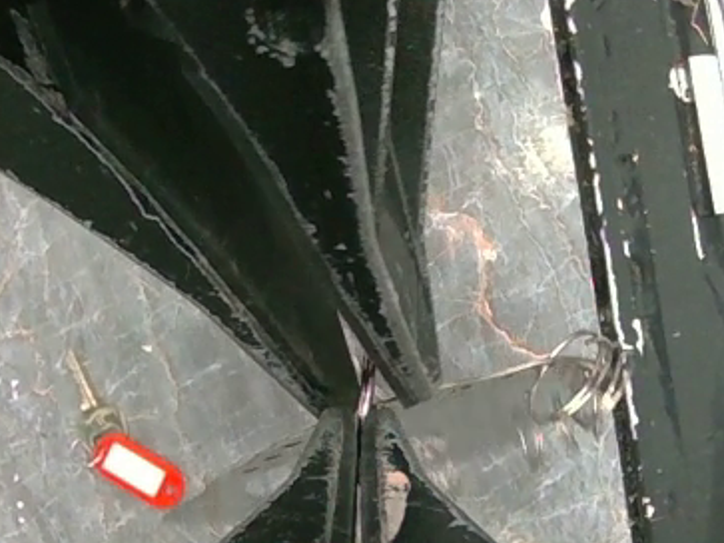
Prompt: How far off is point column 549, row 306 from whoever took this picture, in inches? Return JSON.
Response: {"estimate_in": 14.9}

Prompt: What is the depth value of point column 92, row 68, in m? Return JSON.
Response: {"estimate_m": 0.103}

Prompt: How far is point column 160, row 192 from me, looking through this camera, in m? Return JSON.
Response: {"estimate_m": 0.112}

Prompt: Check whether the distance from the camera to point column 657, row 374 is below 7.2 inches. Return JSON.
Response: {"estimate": false}

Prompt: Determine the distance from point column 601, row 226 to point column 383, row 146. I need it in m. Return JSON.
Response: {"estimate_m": 0.267}

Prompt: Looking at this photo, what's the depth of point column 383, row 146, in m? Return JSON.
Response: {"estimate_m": 0.130}

